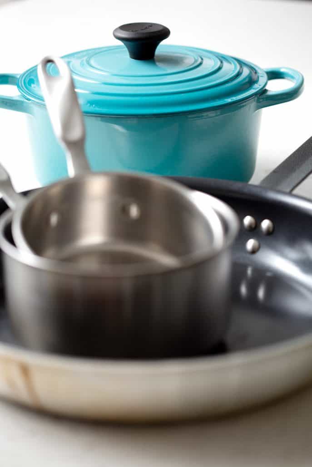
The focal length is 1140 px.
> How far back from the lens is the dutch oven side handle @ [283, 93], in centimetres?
It's roughly 108.5cm from the lens.
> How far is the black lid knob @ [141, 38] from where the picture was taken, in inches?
Close to 41.4in.
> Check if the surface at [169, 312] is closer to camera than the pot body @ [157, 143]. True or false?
True.
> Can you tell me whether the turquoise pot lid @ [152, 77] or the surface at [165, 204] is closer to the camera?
The surface at [165, 204] is in front.
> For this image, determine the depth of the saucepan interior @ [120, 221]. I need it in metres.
Somewhere near 0.873m.
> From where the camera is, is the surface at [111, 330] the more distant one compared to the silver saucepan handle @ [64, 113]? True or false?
False.
